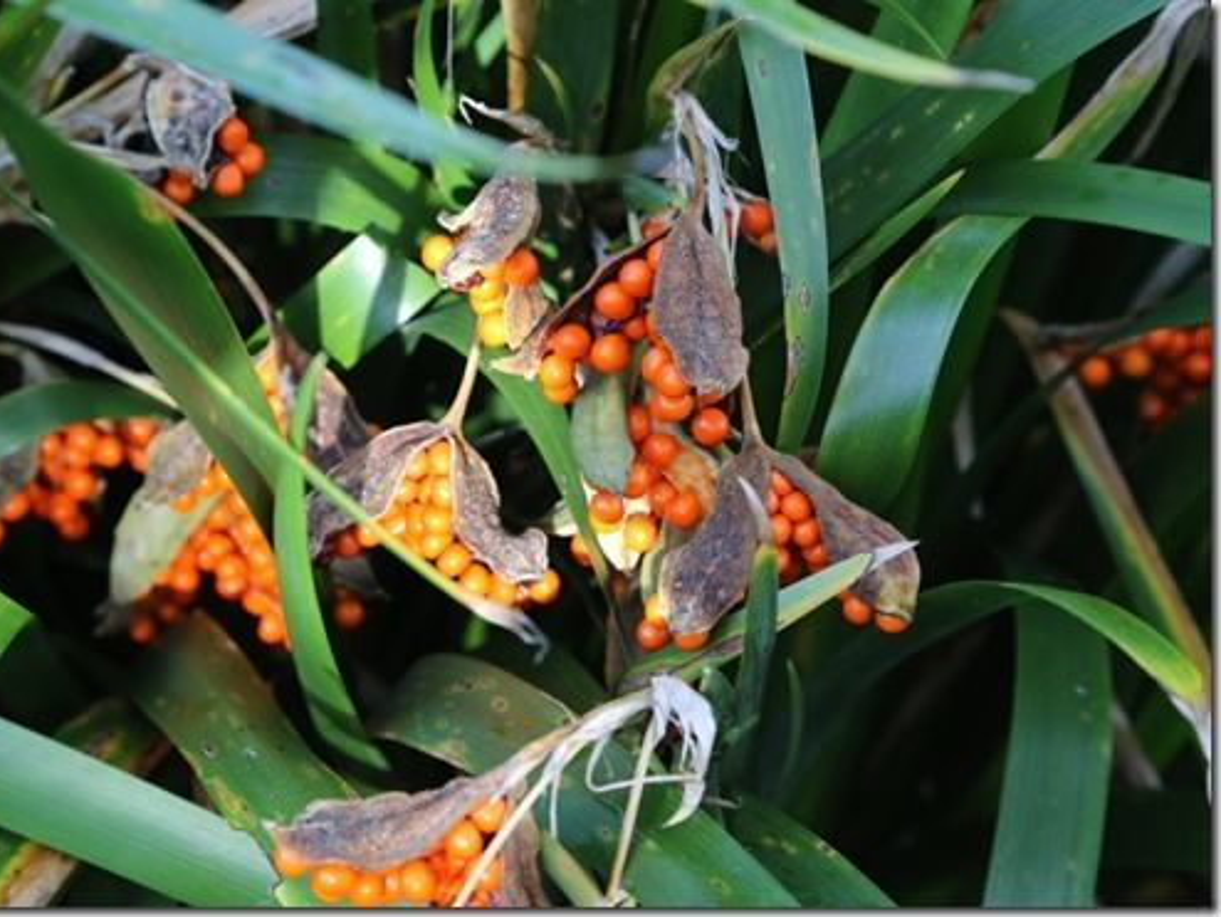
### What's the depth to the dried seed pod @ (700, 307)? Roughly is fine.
It's roughly 58 centimeters from the lens.

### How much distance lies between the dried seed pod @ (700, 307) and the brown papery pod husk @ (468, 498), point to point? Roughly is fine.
Somewhere around 7 centimeters.

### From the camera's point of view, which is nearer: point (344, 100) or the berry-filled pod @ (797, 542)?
The nearer one is point (344, 100).

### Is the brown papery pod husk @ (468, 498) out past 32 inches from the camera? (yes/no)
no

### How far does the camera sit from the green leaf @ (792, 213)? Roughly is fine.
The depth is 60 centimeters.

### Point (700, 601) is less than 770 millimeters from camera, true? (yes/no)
yes

